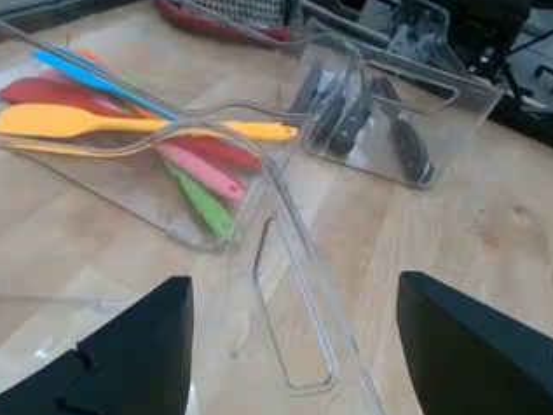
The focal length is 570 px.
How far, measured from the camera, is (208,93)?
0.512 meters

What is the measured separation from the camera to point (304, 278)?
0.350 metres

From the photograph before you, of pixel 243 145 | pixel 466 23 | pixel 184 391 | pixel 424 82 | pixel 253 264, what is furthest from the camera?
pixel 466 23

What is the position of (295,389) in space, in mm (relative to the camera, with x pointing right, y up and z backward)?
(9, -90, -282)

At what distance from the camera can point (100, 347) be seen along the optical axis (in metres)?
0.074

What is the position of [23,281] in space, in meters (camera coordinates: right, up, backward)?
(-0.126, -0.037, -0.273)

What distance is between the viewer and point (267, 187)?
42.0 centimetres

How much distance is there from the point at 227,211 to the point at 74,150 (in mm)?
112

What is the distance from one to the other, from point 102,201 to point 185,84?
0.661ft

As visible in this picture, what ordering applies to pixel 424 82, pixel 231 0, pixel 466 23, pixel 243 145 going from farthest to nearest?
1. pixel 466 23
2. pixel 231 0
3. pixel 424 82
4. pixel 243 145

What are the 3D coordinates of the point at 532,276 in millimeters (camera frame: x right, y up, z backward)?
(197, -53, -451)

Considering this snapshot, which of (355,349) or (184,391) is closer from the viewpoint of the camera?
(184,391)

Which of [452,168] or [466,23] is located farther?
[466,23]

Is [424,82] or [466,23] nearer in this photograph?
[424,82]

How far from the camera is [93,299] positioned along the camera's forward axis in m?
0.281

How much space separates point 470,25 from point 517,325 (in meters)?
0.685

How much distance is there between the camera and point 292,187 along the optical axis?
0.433m

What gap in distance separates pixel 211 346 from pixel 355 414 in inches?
3.07

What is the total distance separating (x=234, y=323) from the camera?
0.302 meters

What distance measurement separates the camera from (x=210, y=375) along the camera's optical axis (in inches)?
10.62

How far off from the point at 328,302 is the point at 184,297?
25.5 cm

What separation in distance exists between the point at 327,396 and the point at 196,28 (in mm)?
451

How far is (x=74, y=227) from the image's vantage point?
31.6 cm
